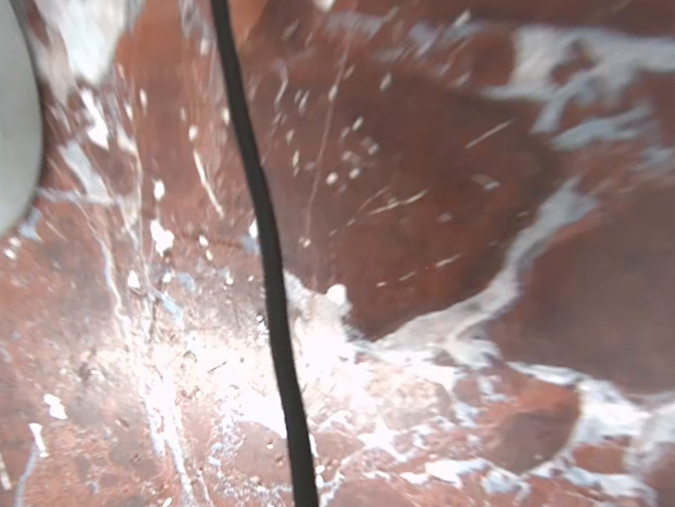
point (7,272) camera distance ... 14.3 cm
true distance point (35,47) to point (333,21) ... 7.6 cm
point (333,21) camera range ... 12.4 cm
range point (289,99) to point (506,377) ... 9.0 cm
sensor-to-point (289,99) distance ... 12.8 cm
